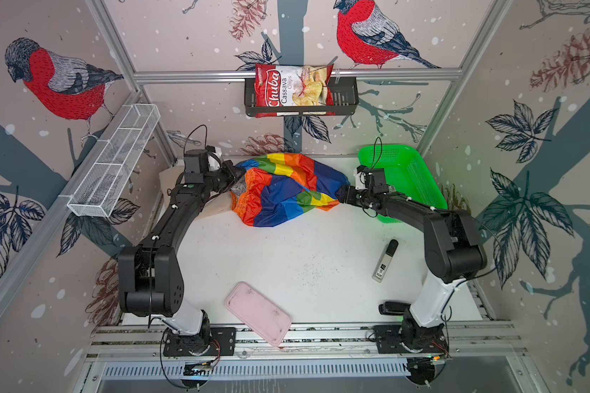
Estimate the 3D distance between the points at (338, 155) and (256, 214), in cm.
55.4
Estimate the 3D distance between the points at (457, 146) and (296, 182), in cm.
64.6
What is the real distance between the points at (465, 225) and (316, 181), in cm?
55.1
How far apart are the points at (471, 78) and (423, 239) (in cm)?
75.1
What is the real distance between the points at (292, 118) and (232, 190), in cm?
41.5
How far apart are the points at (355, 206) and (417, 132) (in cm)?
55.8
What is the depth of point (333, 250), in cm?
93.1
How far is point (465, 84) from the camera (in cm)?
97.7
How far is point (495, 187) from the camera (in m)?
0.82
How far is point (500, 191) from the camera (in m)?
0.81
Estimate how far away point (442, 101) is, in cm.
105.9
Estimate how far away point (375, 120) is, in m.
1.16
